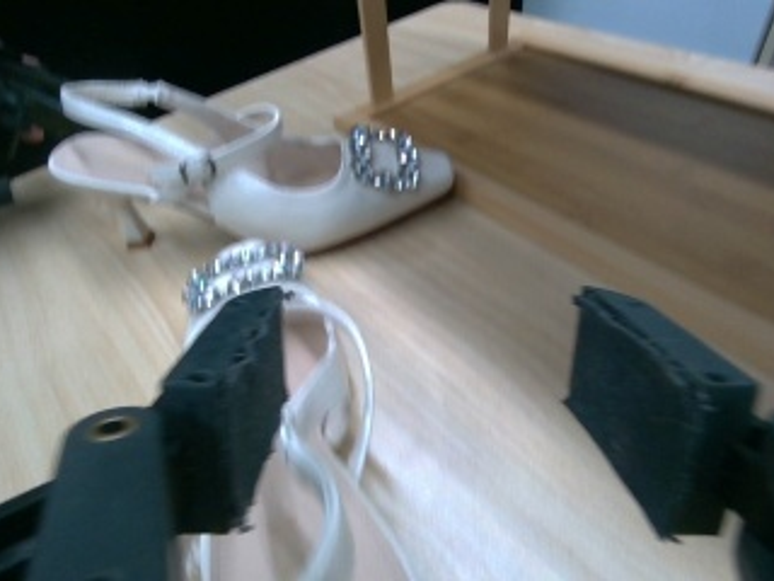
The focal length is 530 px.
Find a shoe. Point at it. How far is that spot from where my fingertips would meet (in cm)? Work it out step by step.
Where the fingertips would meet: at (425, 320), depth ~ 11.2 cm
Shoe: at (250, 194), depth ~ 28.8 cm
Ahead = object depth - fingertip depth = 28.8 - 11.2 = 17.6 cm
Right of the fingertips ~ -8.2 cm
Down from the fingertips ~ -5.9 cm
Straight-line distance = sqrt(ahead**2 + right**2 + down**2) = sqrt(17.6**2 + (-8.2)**2 + (-5.9)**2) = 20.3 cm
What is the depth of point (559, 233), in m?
0.30
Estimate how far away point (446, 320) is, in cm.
26.8
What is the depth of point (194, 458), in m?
0.07
